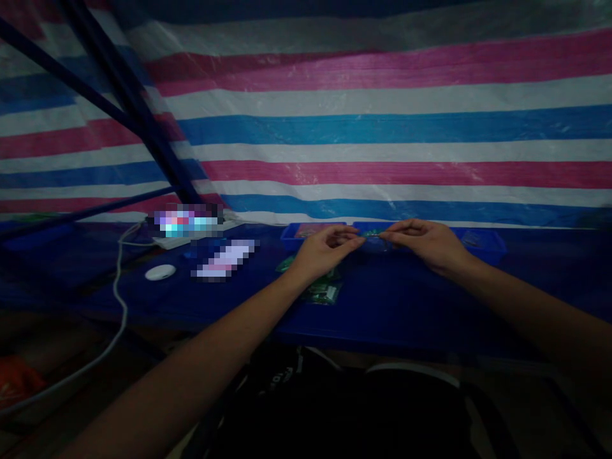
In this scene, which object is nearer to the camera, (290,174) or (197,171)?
(290,174)

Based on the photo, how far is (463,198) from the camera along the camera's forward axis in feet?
1.624

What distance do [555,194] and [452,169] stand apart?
25.1 cm

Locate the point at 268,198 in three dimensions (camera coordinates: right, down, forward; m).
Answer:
(-0.111, -0.124, 0.651)

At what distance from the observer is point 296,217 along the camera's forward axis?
2.203 ft

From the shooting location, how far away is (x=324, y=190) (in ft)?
1.875

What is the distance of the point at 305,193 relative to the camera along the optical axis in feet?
1.932

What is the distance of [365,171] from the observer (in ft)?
1.710

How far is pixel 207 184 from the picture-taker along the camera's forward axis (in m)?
0.668

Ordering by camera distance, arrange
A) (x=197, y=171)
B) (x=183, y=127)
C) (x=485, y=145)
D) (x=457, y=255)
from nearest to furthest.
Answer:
(x=457, y=255), (x=485, y=145), (x=183, y=127), (x=197, y=171)

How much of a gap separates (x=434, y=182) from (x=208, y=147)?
0.600 m

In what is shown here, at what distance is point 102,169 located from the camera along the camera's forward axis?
745mm

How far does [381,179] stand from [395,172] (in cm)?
4.2

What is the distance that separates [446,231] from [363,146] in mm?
346

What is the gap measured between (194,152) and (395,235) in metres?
0.596

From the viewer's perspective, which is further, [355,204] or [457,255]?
[355,204]

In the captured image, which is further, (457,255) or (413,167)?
(413,167)

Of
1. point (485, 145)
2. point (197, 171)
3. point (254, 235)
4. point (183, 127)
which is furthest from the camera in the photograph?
point (254, 235)

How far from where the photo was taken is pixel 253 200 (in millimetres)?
673

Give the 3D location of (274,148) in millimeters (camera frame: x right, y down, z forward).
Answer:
(-75, -266, 539)

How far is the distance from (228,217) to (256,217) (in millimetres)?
79

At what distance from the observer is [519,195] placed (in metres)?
0.451

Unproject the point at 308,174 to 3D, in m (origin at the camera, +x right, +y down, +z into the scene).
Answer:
(0.008, -0.194, 0.557)
